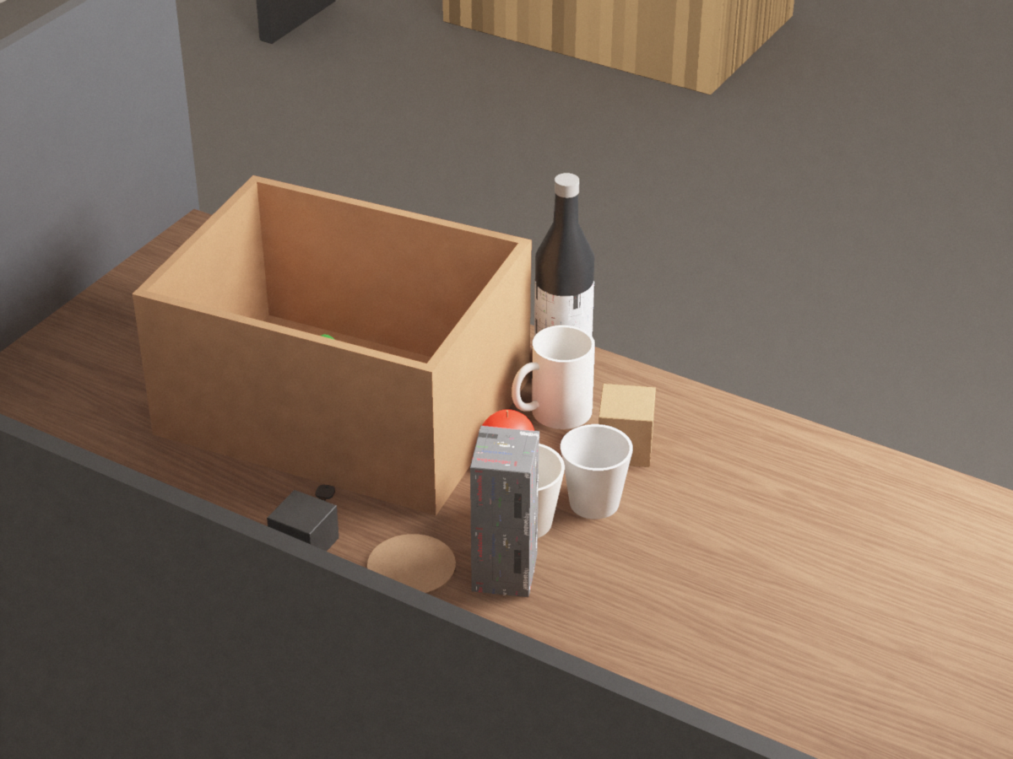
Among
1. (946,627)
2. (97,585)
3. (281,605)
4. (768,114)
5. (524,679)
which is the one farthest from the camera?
(768,114)

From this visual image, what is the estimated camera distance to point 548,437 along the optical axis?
94.60 inches

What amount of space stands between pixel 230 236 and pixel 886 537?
0.92 m

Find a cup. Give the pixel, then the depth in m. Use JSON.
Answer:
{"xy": [595, 469], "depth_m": 2.215}

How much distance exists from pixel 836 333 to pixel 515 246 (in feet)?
5.55

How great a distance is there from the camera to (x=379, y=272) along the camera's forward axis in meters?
2.48

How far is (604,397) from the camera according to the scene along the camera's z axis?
2.35 metres

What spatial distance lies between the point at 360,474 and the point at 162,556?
48.9 cm

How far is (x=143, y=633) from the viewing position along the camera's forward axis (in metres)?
1.93

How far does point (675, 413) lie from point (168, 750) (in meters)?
0.80

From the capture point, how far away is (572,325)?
2421mm

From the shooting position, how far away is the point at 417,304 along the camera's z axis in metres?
2.49

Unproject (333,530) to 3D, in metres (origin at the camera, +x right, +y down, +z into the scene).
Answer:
(-0.206, 0.180, 2.228)

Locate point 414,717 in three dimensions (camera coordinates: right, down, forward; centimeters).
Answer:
(-8.7, 31.8, 175.9)

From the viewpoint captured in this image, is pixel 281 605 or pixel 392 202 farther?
pixel 392 202

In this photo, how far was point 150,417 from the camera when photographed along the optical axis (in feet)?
7.83

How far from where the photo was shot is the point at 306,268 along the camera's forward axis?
2532 mm

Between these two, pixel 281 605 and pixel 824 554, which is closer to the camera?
pixel 281 605
